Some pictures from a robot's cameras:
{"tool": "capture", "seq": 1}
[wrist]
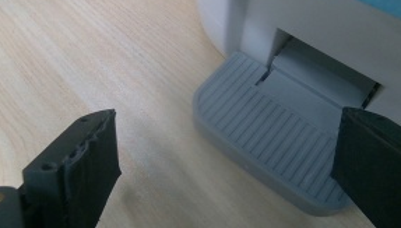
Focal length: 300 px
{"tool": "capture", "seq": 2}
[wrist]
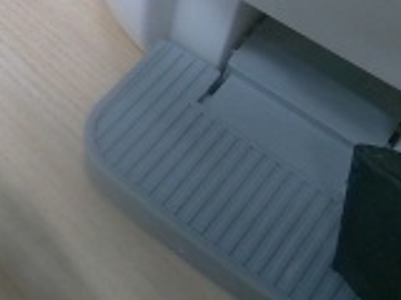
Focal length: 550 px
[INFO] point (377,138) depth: 13.0 centimeters
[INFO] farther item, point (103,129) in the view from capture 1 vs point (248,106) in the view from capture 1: point (248,106) in the view from capture 1
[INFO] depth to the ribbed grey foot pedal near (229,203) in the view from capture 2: 11.6 centimeters
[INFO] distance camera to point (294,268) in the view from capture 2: 11.2 centimeters
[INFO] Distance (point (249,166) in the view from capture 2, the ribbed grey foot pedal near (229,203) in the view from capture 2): 1.0 centimeters
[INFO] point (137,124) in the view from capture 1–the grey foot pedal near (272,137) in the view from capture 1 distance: 5.6 centimeters
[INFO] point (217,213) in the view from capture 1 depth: 11.2 centimeters
